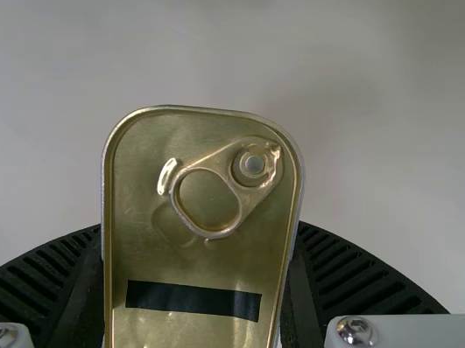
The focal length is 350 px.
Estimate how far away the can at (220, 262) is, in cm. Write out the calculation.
True span ~ 5.2 cm
Endpoints: (103, 250), (286, 269)
Span in pixels = sqrt((286 - 103)**2 + (269 - 250)**2) = 184 px
Depth = focal length * true span / span in pixels = 350 * 5.2 / 184 = 9.9 cm
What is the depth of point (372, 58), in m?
0.214
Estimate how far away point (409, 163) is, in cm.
22.3
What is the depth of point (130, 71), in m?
0.217
